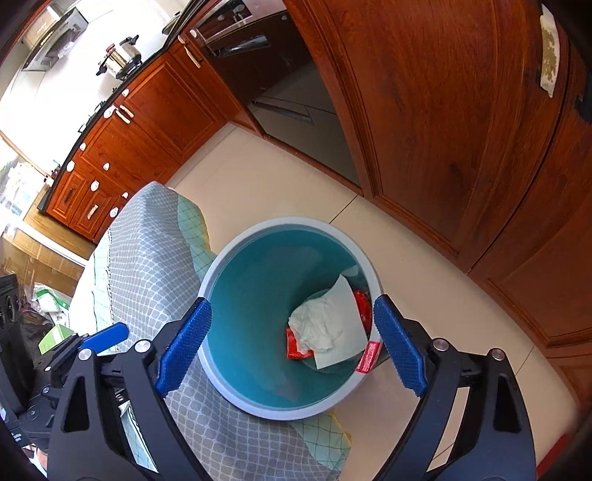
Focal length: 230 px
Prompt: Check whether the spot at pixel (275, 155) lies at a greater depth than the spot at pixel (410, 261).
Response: yes

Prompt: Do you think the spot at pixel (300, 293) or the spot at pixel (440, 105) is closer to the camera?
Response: the spot at pixel (440, 105)

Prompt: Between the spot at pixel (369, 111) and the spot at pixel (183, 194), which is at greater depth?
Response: the spot at pixel (183, 194)

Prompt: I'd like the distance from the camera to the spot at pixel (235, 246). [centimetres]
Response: roughly 29.4 cm

